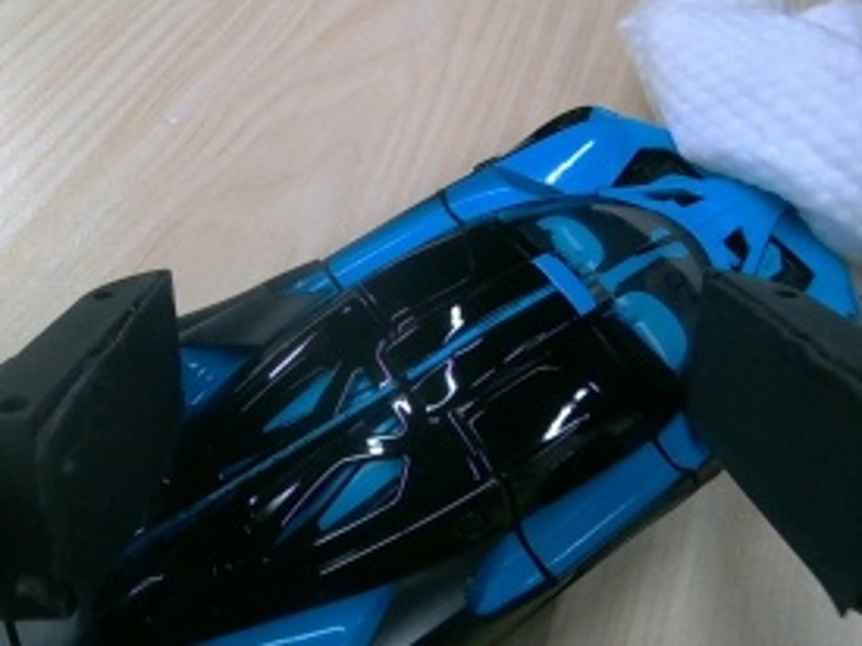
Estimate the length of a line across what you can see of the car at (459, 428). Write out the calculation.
Physical size ≈ 6.0 cm
Edge pixels: (360, 240), (548, 595)
Apparent size = √((548 - 360)² + (595 - 240)²) = 402 px
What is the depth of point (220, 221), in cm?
15.3
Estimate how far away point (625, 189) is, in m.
0.122
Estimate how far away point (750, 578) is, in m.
0.110
